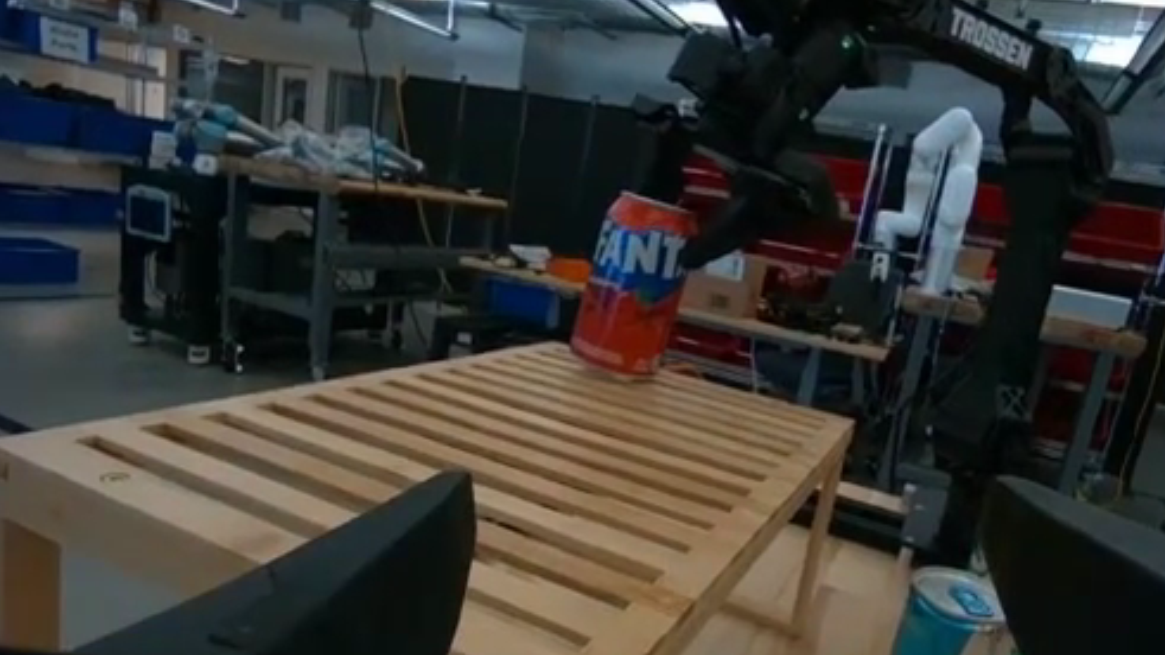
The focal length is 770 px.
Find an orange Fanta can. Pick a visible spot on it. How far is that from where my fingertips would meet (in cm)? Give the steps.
Where the fingertips would meet: pixel (749, 518), depth: about 11.0 cm
Orange Fanta can: pixel (632, 285), depth: about 52.0 cm
Ahead = object depth - fingertip depth = 52.0 - 11.0 = 41.0 cm
Right of the fingertips: about -4.1 cm
Down from the fingertips: about -8.6 cm
Straight-line distance = sqrt(ahead^2 + right^2 + down^2) = sqrt(41.0^2 + (-4.1)^2 + (-8.6)^2) = 42.1 cm
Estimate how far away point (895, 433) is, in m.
2.836
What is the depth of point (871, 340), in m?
2.920
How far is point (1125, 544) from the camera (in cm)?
8.3
